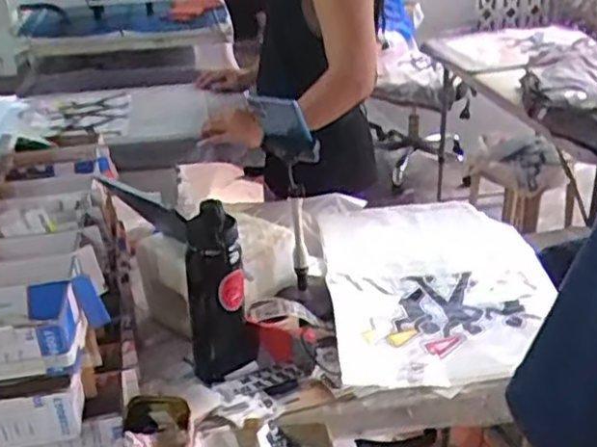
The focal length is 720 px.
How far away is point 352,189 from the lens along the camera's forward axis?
69.94 inches

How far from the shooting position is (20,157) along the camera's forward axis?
3.998 feet

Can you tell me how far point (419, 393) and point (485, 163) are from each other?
1.711 meters

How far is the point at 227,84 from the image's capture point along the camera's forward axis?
6.560 feet

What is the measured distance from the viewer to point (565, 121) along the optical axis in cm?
183.1

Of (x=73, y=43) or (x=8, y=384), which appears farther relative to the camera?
(x=73, y=43)

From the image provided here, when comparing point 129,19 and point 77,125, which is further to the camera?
point 129,19

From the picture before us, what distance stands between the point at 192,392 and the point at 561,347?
69.1cm

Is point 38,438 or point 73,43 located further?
point 73,43

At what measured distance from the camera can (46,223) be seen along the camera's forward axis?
100.3cm

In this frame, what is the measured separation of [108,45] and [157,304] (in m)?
1.183

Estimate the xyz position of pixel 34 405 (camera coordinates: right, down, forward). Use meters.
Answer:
(-0.297, 0.205, 0.805)

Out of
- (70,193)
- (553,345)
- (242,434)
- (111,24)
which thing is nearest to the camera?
(553,345)

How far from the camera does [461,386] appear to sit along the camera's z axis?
40.41 inches

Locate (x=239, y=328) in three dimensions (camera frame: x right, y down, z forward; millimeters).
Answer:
(-87, 156, 1057)

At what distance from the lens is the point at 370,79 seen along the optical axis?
1577mm

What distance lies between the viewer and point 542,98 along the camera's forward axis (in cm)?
193.2

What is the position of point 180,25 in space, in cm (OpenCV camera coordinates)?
(-37.0, -62.3, 225.0)

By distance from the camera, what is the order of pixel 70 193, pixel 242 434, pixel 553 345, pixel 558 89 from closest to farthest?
pixel 553 345, pixel 242 434, pixel 70 193, pixel 558 89

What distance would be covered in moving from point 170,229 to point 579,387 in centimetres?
83.8

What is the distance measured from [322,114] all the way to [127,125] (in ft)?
1.599

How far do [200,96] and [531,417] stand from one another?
1.611 m

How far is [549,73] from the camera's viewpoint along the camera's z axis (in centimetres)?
202.7
